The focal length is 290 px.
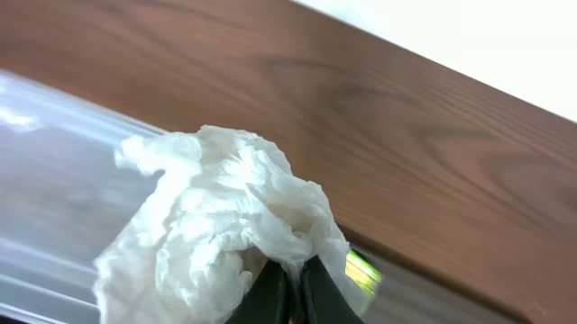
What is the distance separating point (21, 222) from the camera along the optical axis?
263mm

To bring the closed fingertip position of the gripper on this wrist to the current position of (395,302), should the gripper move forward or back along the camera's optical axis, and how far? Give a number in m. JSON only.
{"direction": "forward", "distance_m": 0.194}

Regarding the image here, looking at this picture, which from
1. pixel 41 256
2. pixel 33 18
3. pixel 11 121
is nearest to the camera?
pixel 41 256

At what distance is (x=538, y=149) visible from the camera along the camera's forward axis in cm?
35.6

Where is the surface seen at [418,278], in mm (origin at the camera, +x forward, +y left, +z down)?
(297, -131, 118)

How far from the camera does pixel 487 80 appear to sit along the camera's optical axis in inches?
14.23

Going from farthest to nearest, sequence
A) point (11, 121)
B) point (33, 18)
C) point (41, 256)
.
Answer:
1. point (33, 18)
2. point (11, 121)
3. point (41, 256)

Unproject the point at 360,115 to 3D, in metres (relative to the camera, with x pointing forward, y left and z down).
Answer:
(0.339, -0.080, -0.055)

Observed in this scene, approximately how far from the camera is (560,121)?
36.9 centimetres

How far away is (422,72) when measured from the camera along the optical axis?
0.363 meters

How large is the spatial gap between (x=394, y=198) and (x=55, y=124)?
358 millimetres

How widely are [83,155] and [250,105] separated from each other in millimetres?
173

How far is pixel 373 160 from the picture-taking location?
0.328 m

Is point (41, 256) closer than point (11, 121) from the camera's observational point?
Yes

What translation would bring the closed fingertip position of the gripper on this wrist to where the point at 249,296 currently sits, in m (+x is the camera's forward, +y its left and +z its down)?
(-0.032, 0.008, -0.004)

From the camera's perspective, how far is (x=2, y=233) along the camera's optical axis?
0.259 m

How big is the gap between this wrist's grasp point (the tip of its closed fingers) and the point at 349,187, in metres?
0.230

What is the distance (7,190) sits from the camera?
268 millimetres

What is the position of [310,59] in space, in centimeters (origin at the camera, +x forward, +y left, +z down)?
(34.8, -2.3, -12.3)

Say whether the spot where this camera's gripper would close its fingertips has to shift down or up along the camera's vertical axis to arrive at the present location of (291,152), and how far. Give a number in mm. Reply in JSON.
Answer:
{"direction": "up", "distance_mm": 45}

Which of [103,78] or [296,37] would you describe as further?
[296,37]

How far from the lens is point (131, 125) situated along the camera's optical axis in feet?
0.989

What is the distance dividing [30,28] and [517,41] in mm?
520

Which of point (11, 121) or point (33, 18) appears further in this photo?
point (33, 18)

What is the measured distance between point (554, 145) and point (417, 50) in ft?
0.677

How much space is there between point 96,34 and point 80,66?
0.042 meters

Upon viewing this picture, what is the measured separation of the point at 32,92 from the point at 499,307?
534 millimetres
